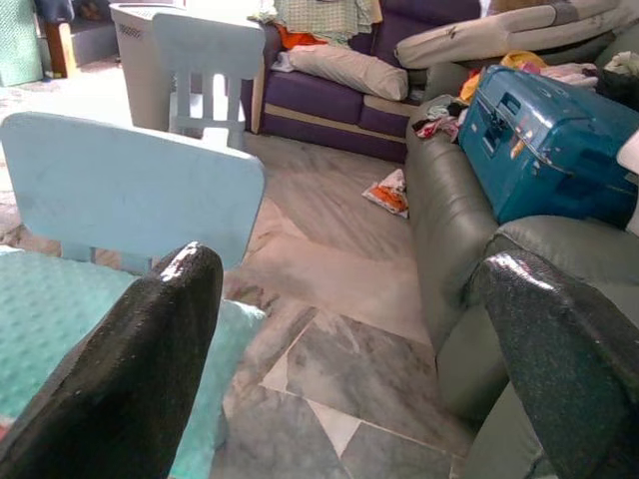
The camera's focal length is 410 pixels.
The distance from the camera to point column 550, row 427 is 77 mm.
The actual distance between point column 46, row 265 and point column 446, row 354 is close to 909 mm.
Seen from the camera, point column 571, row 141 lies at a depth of 816 mm.
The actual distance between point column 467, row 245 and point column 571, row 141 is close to 302 mm.
